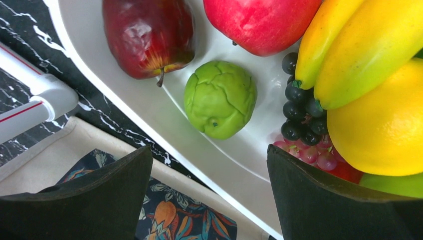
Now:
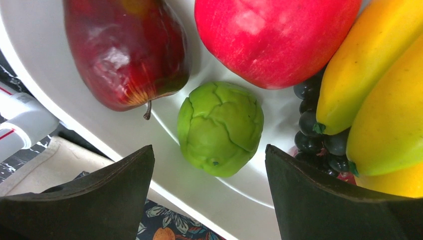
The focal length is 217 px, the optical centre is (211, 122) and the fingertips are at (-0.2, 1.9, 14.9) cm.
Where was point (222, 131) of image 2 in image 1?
[221, 94]
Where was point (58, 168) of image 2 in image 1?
[74, 144]
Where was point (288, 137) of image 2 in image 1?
[279, 115]
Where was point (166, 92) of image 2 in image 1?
[177, 62]
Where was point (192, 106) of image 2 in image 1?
[197, 77]
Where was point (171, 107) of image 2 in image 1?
[179, 84]
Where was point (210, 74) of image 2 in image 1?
[212, 58]
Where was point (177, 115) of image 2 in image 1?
[183, 89]
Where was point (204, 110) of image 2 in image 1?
[207, 78]
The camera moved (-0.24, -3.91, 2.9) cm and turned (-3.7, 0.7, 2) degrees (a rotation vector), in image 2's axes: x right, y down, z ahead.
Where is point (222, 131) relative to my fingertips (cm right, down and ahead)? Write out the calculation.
Same point in image 1: (221, 94)
Lens distortion: small
With the camera's turn undone = (221, 94) rotated by (3.7, -0.7, -2) degrees = (217, 79)
Shift in y = 79 − 131 = -52 px
Pixels from centre = 79 − 122 = -43 px
Depth = (focal length × move down − pixels from centre × move ahead) / shift = (217 × (-3.91) − (-43) × 2.9) / (-52) = (-848.47 − (-124.7)) / (-52) = -723.77 / (-52) = 13.9 cm
Right of the camera = (x − centre x) × depth / focal length = (222 − 211) × 13.9 / 217 = 0.7 cm
Down from the camera = (y − centre y) × depth / focal length = (131 − 122) × 13.9 / 217 = 0.6 cm
From the fingertips = (right, down, depth) − fingertips = (0.7, 0.6, 13.9) − (-0.2, 1.9, 14.9) = (0.9, -1.3, -1.0) cm
If I closed now, would that point be between the fingertips? maybe
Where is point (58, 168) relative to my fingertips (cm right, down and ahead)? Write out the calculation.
Same point in image 1: (74, 144)
Lens distortion: small
With the camera's turn undone = (74, 144) rotated by (3.7, -0.7, -2) degrees = (72, 135)
Shift in y = 135 − 168 = -33 px
Pixels from centre = 135 − 122 = 13 px
Depth = (focal length × move down − pixels from centre × move ahead) / shift = (217 × (-3.91) − 13 × 2.9) / (-33) = (-848.47 − 37.7) / (-33) = -886.17 / (-33) = 26.9 cm
Right of the camera ≈ -19.3 cm
Down from the camera ≈ 5.8 cm
From the fingertips = (right, down, depth) − fingertips = (-19.3, 5.8, 26.9) − (-0.2, 1.9, 14.9) = (-19.1, 3.9, 12.0) cm
If I closed now, would that point be between the fingertips? no
